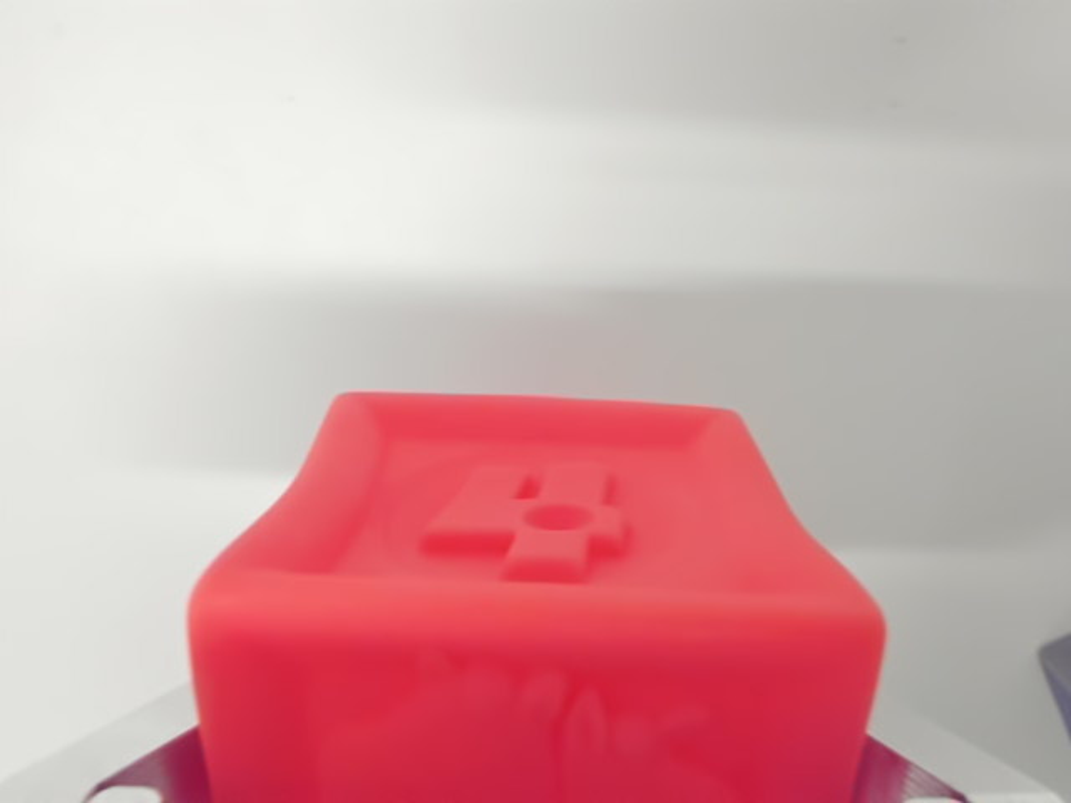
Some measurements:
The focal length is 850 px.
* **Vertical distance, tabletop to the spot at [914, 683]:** 0 millimetres
